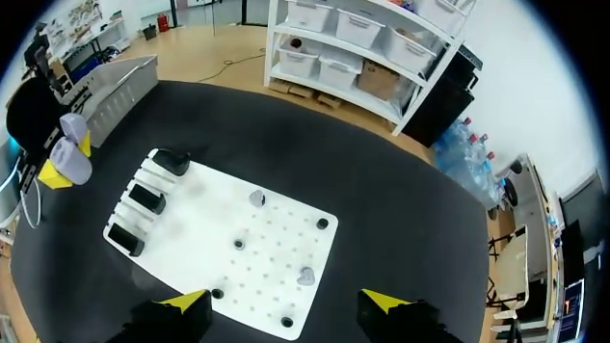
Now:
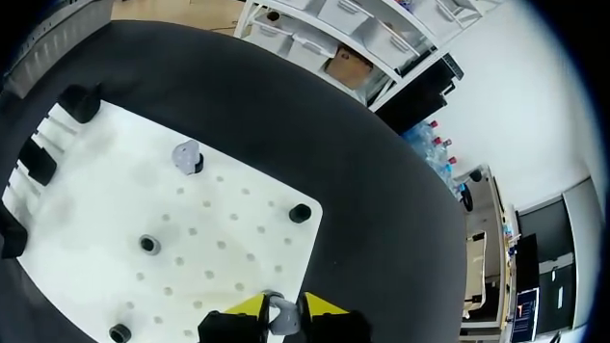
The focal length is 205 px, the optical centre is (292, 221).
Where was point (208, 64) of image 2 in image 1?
[254, 126]
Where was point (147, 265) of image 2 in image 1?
[237, 255]
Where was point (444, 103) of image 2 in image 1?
[472, 98]
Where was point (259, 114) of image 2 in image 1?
[295, 162]
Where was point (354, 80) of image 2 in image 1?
[385, 90]
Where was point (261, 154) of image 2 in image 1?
[299, 190]
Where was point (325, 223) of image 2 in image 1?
[341, 229]
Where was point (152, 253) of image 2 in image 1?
[240, 249]
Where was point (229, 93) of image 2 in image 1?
[273, 150]
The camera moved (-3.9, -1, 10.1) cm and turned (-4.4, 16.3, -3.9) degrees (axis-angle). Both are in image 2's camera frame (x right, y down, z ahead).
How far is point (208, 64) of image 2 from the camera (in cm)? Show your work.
Same point in image 1: (254, 126)
Lens distortion: too large to triangulate
Depth: about 15.6 cm
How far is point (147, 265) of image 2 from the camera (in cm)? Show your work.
Same point in image 1: (237, 255)
Lens distortion: too large to triangulate
Depth: about 9.7 cm
